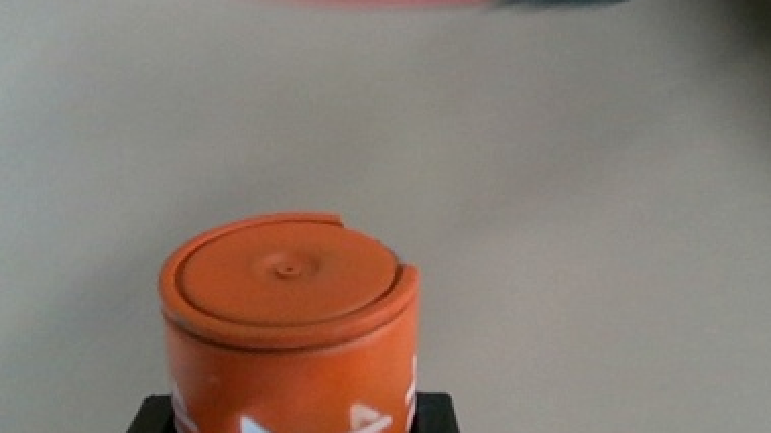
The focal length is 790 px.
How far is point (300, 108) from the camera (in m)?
0.270
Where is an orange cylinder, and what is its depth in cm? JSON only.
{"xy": [289, 312], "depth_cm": 12.4}
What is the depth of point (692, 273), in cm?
29.3
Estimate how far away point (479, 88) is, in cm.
26.9
